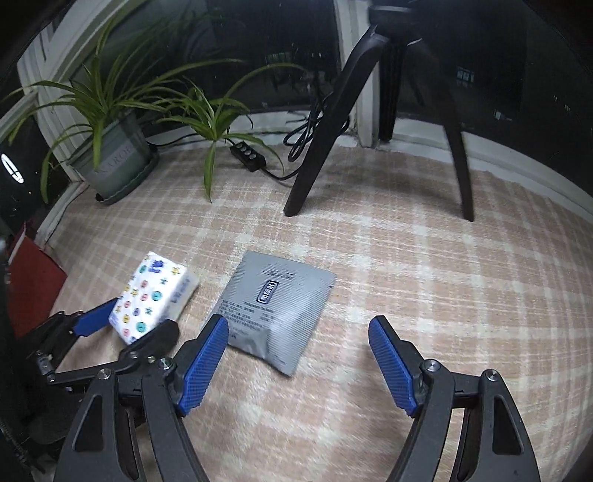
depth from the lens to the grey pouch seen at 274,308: 14.0 cm.
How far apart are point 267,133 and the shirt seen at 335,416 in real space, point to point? I can't see the shirt here.
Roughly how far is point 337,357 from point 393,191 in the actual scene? 15.4 cm.
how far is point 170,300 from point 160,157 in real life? 32.6 cm.
